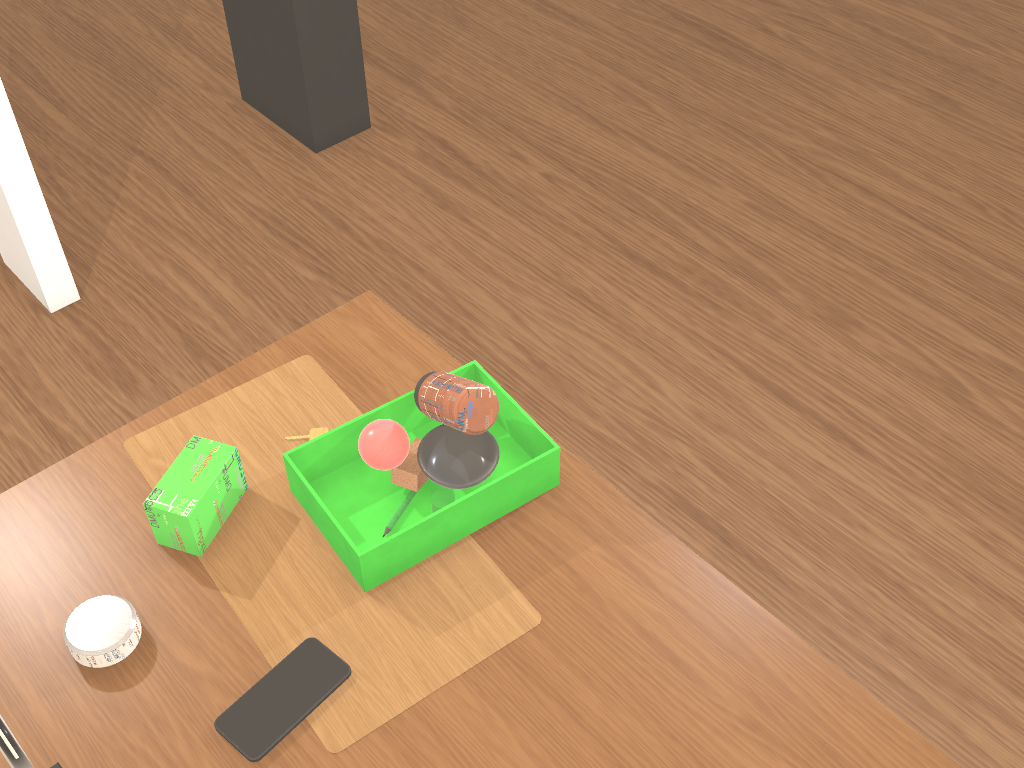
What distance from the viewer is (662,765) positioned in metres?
1.304

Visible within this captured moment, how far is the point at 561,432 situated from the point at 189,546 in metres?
1.159

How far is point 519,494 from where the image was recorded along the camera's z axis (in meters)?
1.541

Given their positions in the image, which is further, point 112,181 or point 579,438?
point 112,181

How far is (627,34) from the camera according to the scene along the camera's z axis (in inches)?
145.93

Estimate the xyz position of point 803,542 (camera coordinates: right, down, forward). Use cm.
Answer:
(57.3, 31.2, 232.0)

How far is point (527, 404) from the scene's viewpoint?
259.1 centimetres

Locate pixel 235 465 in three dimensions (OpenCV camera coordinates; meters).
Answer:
(-0.360, 0.106, 1.537)

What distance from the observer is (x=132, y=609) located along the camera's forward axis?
1415mm

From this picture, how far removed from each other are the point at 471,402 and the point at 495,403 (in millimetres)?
35

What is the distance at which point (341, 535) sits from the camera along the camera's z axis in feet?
4.736

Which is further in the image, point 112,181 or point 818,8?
point 818,8

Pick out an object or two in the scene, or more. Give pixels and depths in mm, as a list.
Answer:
- box (196, 495): 1472 mm
- ball (383, 444): 1505 mm

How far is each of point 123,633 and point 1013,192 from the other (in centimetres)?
260.0

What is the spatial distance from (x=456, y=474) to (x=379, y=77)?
2.267 m

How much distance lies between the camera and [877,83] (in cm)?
349.0

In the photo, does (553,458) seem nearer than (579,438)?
Yes

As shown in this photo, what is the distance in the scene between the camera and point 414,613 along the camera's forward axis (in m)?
1.445
